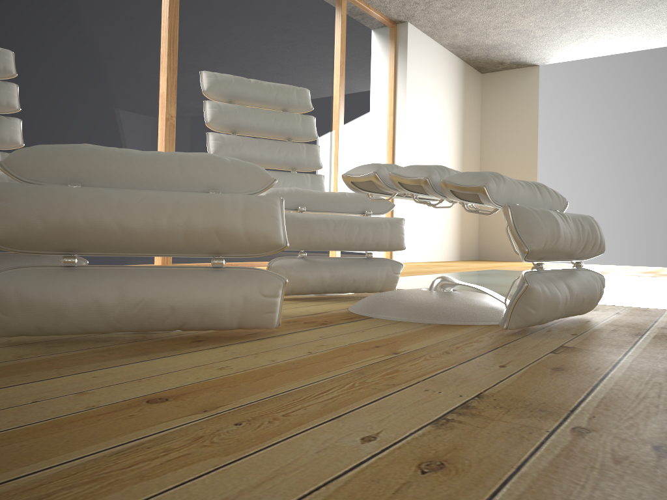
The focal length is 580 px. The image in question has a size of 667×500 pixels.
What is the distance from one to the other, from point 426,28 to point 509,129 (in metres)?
2.02

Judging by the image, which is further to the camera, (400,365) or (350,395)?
(400,365)

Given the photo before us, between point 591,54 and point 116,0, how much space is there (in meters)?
5.51

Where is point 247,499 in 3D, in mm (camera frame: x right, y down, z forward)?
(-68, 212, 458)

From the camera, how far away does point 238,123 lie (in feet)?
8.52

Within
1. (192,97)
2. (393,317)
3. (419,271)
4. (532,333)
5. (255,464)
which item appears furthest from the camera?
(419,271)

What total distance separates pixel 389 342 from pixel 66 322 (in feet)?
2.04

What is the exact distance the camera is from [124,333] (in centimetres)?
122

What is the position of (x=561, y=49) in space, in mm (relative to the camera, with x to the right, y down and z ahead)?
(2598, -2088, 6588)

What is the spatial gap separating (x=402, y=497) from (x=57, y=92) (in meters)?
3.08

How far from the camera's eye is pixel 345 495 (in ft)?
1.54

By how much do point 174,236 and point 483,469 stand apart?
0.78m

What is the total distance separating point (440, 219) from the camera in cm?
658

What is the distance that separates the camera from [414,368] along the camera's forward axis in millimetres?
948

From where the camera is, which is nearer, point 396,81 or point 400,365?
point 400,365

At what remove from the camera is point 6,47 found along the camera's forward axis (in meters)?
2.78

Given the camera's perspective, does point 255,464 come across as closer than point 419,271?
Yes

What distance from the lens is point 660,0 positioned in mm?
5211

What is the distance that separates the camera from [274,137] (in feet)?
8.99

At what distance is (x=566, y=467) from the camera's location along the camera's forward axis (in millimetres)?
540

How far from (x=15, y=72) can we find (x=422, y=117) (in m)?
4.44

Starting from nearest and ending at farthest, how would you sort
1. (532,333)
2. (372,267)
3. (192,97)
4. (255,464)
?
(255,464) → (532,333) → (372,267) → (192,97)

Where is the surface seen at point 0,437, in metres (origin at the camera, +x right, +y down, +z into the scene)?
(-0.34, 0.21, 0.58)
